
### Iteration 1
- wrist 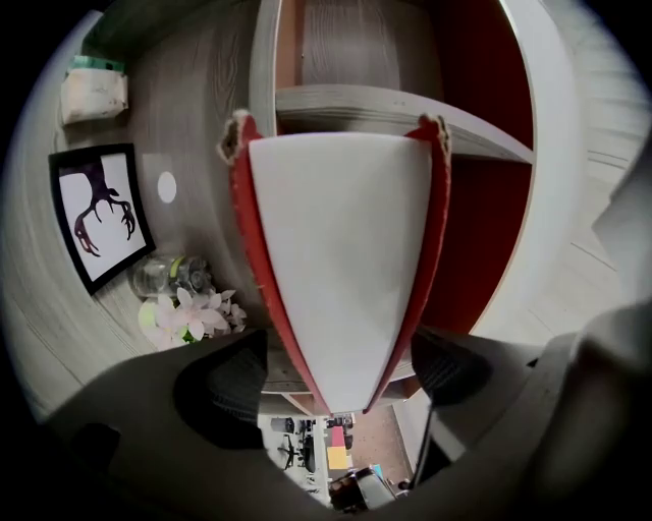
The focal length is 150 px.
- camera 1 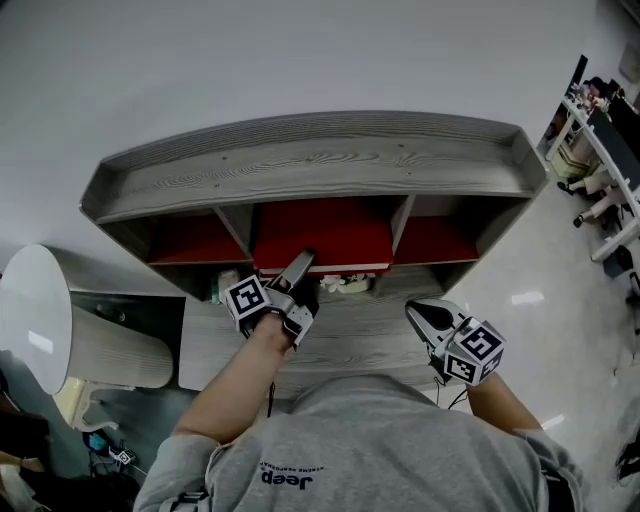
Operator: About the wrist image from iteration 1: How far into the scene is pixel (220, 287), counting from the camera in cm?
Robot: Maybe 22.5 centimeters.

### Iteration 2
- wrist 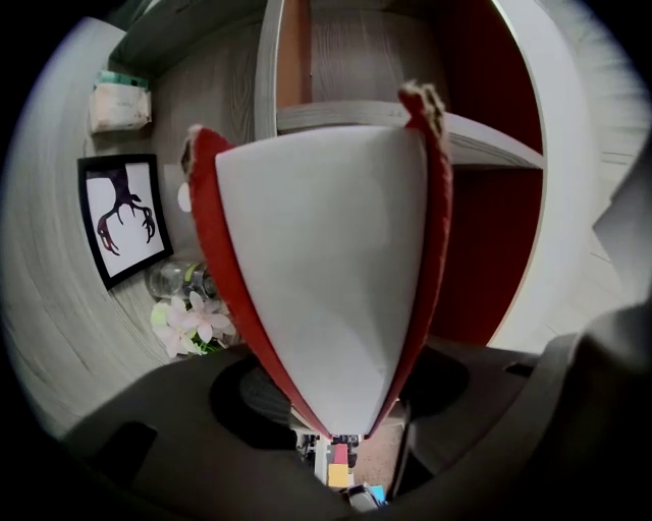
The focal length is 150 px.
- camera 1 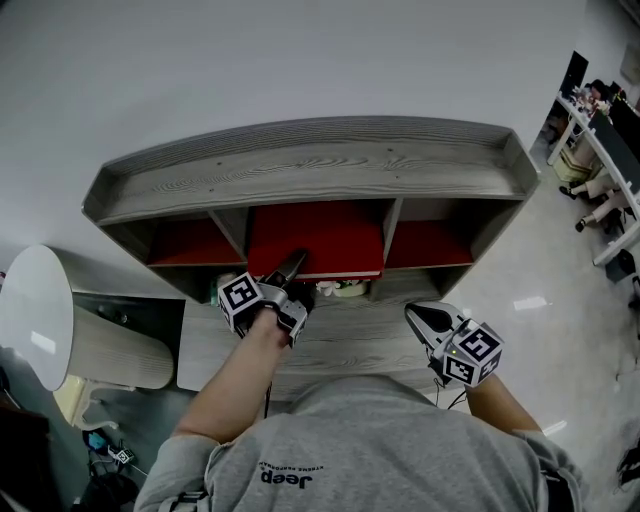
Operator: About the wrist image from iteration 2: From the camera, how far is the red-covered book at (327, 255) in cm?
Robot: About 4.2 centimeters.
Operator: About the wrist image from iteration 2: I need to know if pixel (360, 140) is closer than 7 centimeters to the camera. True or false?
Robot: true
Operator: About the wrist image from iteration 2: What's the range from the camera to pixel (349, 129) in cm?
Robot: The camera is 3.1 centimeters from pixel (349, 129).
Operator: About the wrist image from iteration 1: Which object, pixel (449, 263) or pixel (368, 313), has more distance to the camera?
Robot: pixel (449, 263)
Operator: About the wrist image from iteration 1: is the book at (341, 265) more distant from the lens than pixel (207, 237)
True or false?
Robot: false
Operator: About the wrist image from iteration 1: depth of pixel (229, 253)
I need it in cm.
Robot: I'd say 20.1 centimeters.
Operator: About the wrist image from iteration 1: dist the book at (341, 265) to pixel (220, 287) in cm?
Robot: Best guess: 27.2 centimeters.
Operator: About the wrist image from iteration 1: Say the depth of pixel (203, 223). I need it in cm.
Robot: 17.7 centimeters from the camera.
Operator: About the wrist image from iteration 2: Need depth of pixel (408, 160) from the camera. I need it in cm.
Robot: Approximately 3.4 centimeters.
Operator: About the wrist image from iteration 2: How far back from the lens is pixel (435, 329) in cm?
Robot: Roughly 23.9 centimeters.
